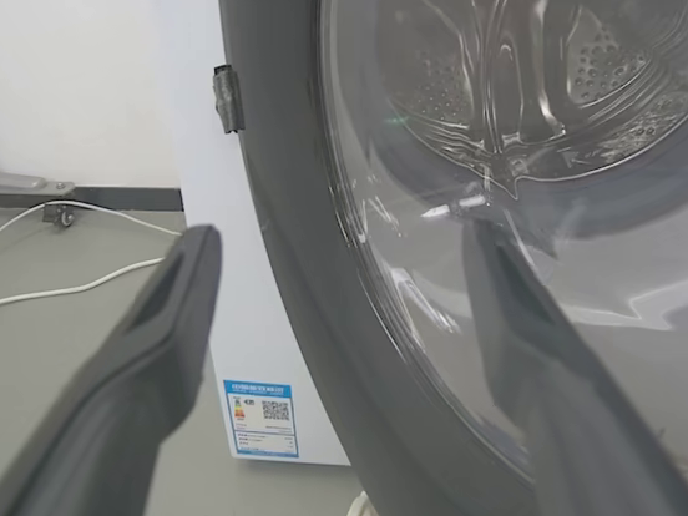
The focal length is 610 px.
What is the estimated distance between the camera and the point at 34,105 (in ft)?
3.732

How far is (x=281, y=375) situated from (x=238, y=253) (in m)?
0.144

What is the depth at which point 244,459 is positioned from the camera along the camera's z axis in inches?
27.23

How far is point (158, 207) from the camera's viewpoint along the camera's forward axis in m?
1.231

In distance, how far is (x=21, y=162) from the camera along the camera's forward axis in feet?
3.989

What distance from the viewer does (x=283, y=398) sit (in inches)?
24.64

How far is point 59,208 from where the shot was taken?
1199 mm

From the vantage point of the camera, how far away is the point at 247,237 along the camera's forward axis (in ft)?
1.707

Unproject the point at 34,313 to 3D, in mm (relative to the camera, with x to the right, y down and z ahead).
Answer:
(-484, 85, 983)

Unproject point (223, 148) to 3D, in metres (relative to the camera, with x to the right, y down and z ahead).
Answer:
(-0.093, -0.085, 0.472)

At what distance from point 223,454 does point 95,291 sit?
0.431 meters

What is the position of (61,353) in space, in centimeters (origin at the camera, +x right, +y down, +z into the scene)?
(-40.1, 13.4, 89.8)

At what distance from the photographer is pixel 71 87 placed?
1.109 m

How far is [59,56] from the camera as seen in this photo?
3.534 feet
